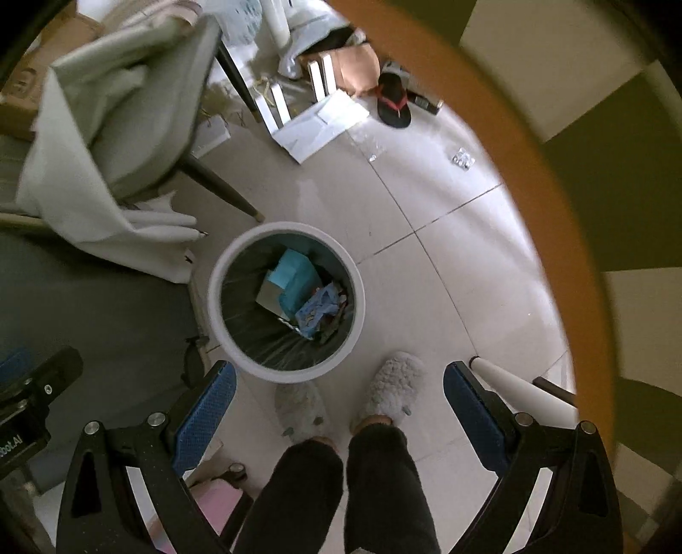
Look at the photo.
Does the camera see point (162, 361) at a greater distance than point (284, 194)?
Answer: No.
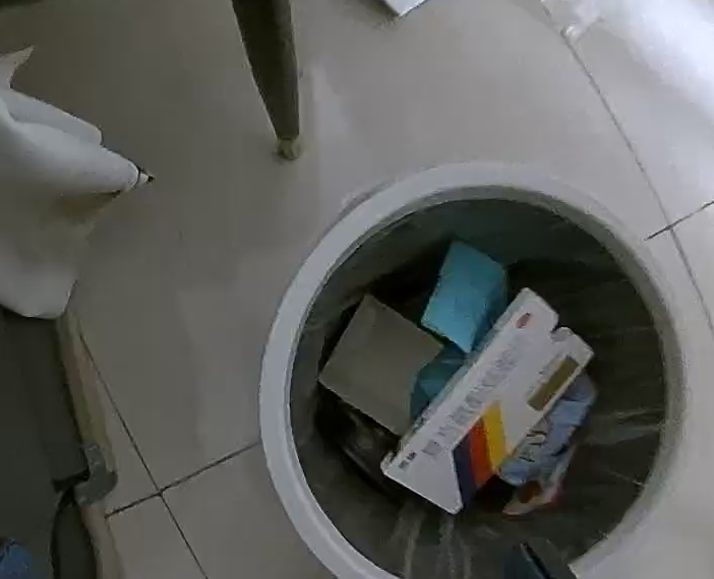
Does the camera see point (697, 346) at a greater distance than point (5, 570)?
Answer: Yes.
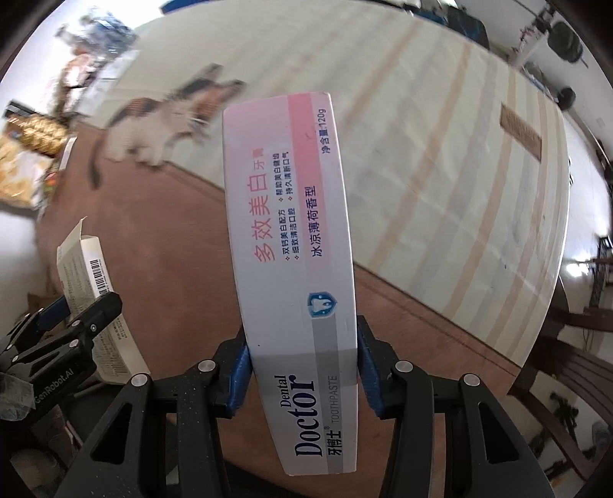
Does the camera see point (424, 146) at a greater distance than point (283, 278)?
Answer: Yes.
